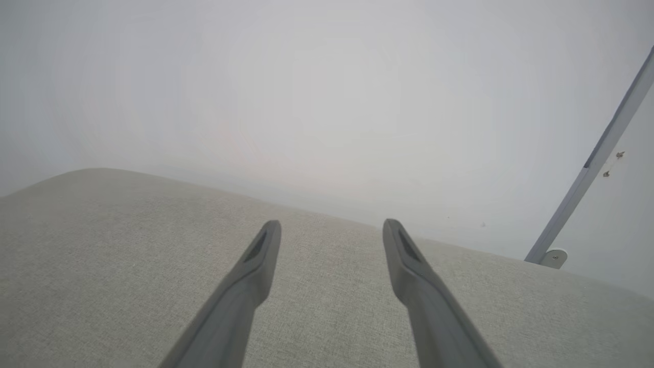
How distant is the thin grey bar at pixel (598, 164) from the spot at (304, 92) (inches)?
The distance is about 21.7 inches.
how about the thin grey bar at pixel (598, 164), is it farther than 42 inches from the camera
No.
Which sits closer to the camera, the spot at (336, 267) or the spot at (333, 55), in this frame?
The spot at (336, 267) is in front.
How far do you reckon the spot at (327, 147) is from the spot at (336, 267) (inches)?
Around 10.5 inches.
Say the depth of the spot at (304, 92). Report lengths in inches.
Looks like 18.6 inches.
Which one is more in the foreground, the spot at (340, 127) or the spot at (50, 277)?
The spot at (50, 277) is nearer the lens.
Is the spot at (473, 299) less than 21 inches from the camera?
Yes.
